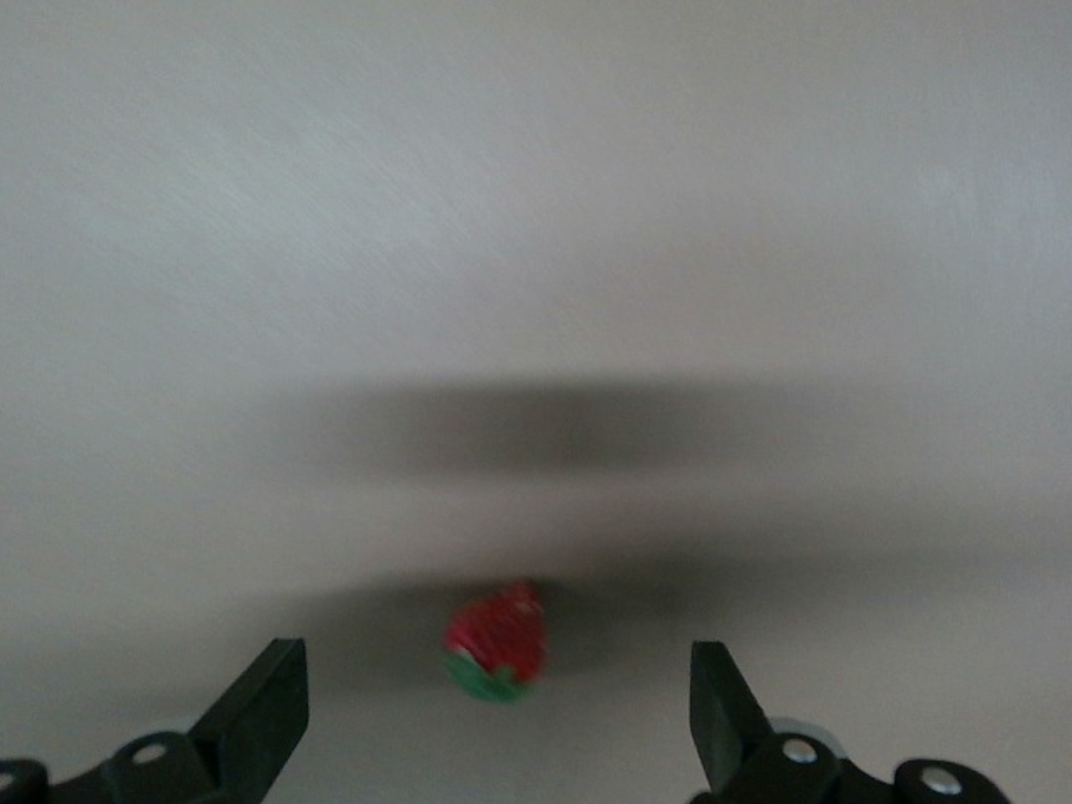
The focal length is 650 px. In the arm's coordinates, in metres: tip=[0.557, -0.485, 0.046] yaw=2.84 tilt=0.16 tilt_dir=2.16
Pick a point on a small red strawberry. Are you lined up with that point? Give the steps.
Small red strawberry: at (496, 637)
Spot straight below the gripper: (490, 567)
Offset right in the picture ≈ 0.000 m
Offset up in the picture ≈ -0.013 m
Picture right, in the arm's axes = (cos(yaw), sin(yaw)) = (cos(2.84), sin(2.84)) = (-0.955, 0.297)
Picture up, in the arm's axes = (-sin(yaw), cos(yaw)) = (-0.297, -0.955)
Move = offset right × picture right + offset up × picture up = 0.000 × (-0.955, 0.297) + (-0.013) × (-0.297, -0.955) = (0.004, 0.012) m
New position = tip + move = (0.557, -0.485) + (0.004, 0.012) = (0.561, -0.473) m
Distance to move = √(0.004² + 0.012²) = 0.013 m
Lined up (within 0.02 m)? 0.013 < 0.02, so yes
